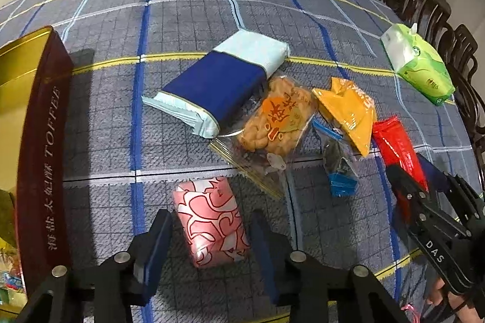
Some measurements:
> How wide does the hand have to open to take the pink packet at column 211, row 222?
[a] 0.032 m [b] 0.057 m
a
> What is the real-world size of the pink packet at column 211, row 222 at its longest?
[a] 0.049 m [b] 0.026 m
a
